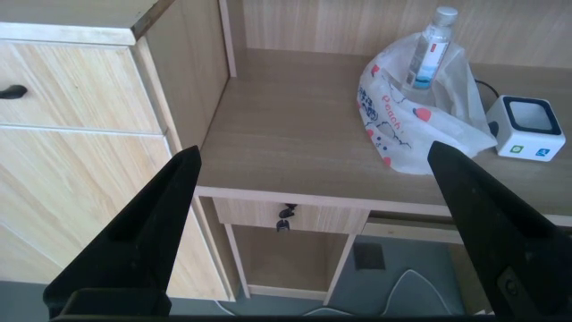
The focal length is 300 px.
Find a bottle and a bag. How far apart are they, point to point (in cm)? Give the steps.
Bottle: pixel (435, 37), depth ≈ 52.3 cm
Bag: pixel (406, 124), depth ≈ 47.9 cm
Offset across the image ≈ 17.8 cm
Depth offset = 52.3 - 47.9 = 4.4 cm
Total distance = sqrt(offset across the image^2 + depth offset^2) = sqrt(17.8^2 + 4.4^2) = 18.3 cm
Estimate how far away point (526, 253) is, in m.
0.076
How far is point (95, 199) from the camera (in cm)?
52.9
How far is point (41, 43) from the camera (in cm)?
31.2
